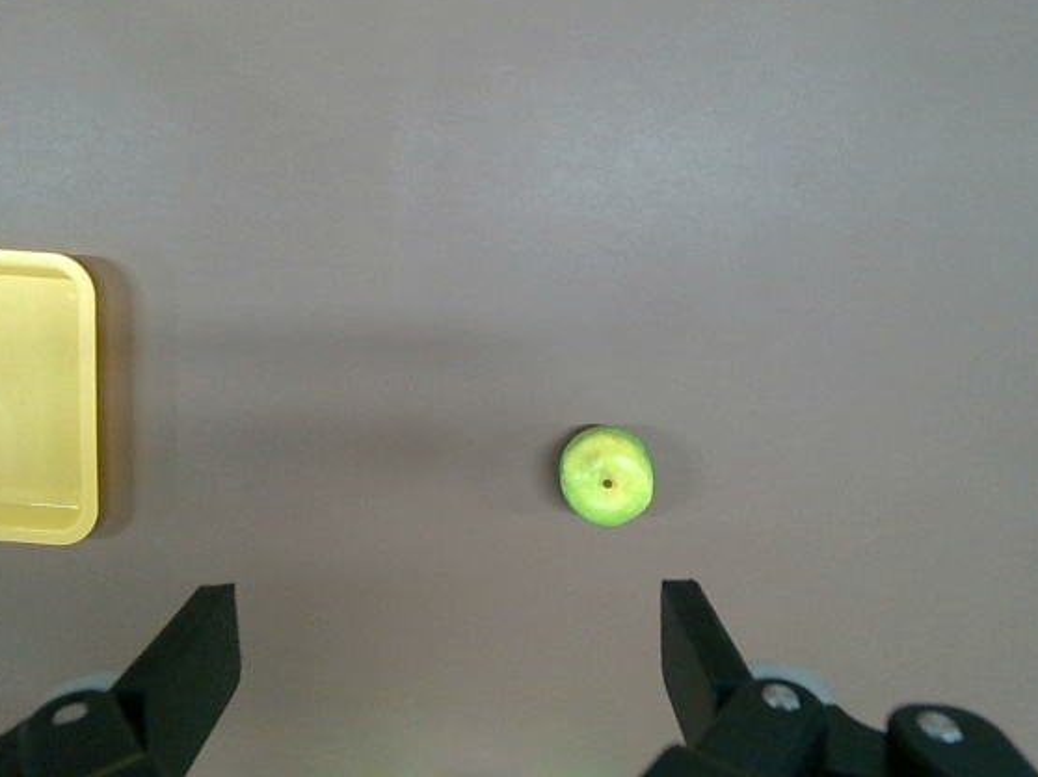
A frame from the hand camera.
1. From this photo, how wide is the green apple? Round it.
I'd say 8 centimeters.
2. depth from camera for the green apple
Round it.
Somewhere near 59 centimeters.
